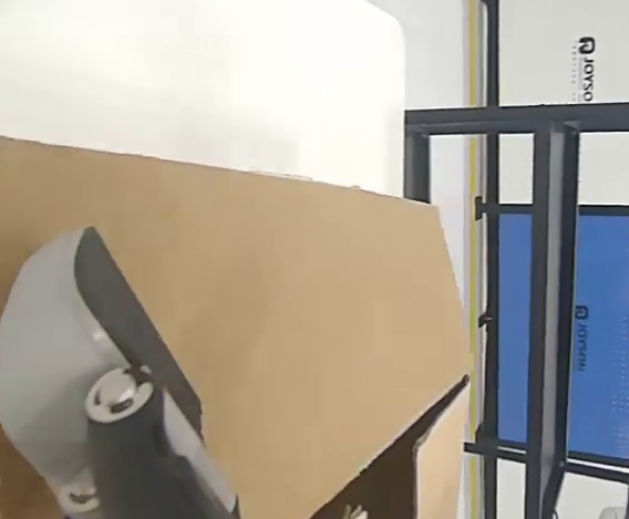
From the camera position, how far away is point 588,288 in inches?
107.56

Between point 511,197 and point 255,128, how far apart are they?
9.070 ft

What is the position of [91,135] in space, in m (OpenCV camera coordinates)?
(-0.111, -0.063, 0.291)

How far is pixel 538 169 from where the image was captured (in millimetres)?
750

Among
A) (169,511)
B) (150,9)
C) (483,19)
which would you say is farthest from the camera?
(483,19)

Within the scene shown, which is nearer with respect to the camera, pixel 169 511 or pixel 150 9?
pixel 169 511

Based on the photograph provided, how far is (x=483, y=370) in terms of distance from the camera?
3220mm

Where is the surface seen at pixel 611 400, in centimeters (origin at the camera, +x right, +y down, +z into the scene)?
(168.9, 82.3, 279.9)

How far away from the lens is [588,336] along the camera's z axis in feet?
9.137

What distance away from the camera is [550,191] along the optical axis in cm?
76.0

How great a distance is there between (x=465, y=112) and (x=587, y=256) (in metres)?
2.313

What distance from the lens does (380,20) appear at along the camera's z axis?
54.4cm

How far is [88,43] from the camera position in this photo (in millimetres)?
282

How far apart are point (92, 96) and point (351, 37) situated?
285mm

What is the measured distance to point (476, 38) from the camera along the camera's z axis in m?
2.795

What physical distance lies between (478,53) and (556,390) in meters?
2.360
